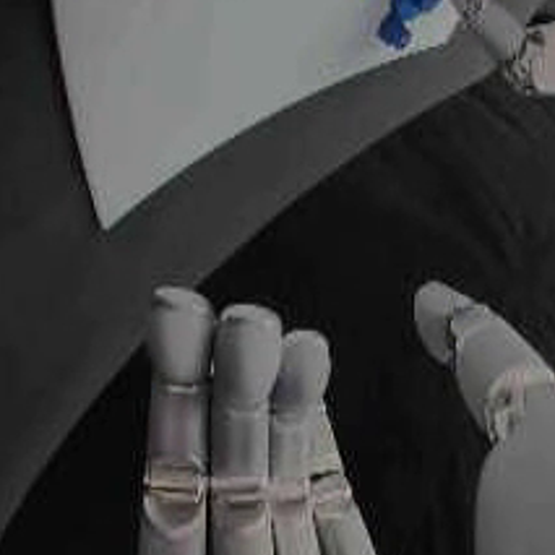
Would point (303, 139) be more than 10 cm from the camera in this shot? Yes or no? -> yes
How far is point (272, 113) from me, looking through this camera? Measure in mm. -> 252 mm or so.
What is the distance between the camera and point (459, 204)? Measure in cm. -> Maybe 79.3 cm.
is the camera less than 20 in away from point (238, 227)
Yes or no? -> yes
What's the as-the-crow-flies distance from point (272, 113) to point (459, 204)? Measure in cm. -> Looks like 70.1 cm.
